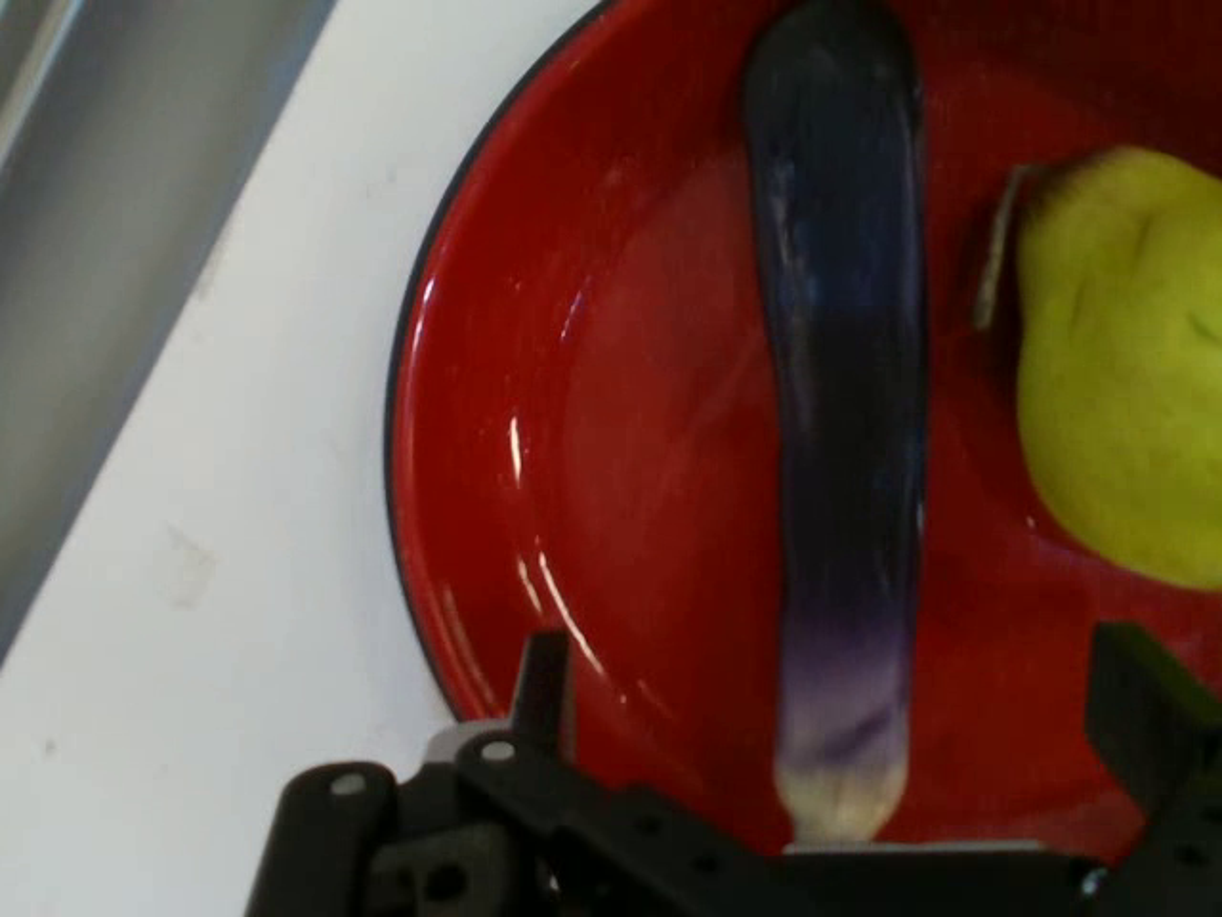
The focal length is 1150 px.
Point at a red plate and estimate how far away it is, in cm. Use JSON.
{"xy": [611, 478], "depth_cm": 29.9}
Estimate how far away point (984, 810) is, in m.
0.276
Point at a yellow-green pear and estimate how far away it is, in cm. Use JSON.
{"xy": [1127, 363], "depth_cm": 20.9}
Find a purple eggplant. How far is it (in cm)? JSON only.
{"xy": [839, 383], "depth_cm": 25.1}
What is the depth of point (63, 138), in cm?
37.8
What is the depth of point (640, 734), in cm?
29.3
